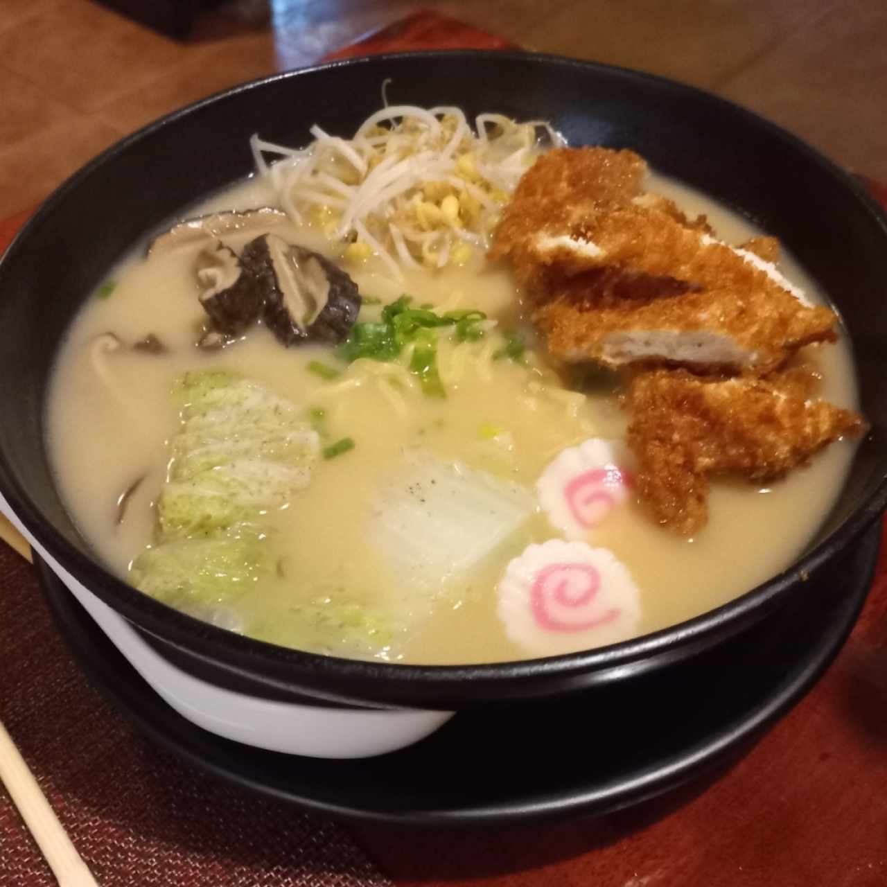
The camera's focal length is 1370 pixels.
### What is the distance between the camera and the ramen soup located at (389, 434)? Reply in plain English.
From the look of it, the ramen soup located at (389, 434) is 0.350 metres from the camera.

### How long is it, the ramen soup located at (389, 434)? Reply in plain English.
In real life, the ramen soup located at (389, 434) is about 0.191 metres long.

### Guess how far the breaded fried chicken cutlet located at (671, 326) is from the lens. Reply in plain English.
Seen from the camera, the breaded fried chicken cutlet located at (671, 326) lies at a depth of 0.335 metres.

